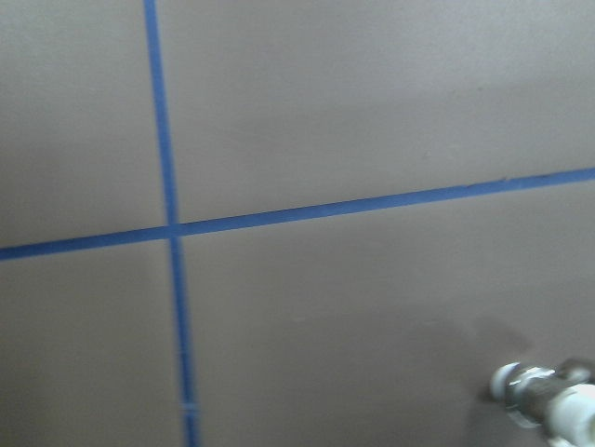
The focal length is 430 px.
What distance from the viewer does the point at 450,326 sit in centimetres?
33.7

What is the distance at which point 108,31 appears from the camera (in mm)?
355

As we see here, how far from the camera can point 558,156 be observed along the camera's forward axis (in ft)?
1.147

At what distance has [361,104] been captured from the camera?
0.352m

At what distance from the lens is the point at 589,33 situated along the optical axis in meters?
0.359

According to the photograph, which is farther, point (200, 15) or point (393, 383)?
point (200, 15)

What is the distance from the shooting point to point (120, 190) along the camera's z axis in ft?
1.126

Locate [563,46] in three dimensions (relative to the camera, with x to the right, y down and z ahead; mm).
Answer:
(221, -150, 358)

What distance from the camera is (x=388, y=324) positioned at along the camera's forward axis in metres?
0.336

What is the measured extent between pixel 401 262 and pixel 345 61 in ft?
0.554

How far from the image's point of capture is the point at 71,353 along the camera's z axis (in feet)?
1.086

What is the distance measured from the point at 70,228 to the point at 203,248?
0.347 ft

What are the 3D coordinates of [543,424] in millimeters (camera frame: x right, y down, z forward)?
(152, 123, 266)

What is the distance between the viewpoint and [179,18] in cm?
35.6

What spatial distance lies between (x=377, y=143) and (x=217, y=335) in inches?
7.78

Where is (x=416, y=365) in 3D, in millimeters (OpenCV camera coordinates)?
(91, 107, 333)

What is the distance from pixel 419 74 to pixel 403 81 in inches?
0.56

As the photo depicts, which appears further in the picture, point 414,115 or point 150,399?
point 414,115

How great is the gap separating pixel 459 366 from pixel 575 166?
7.35 inches

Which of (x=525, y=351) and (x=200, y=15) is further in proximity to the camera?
(x=200, y=15)

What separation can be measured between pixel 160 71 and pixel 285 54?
0.338ft
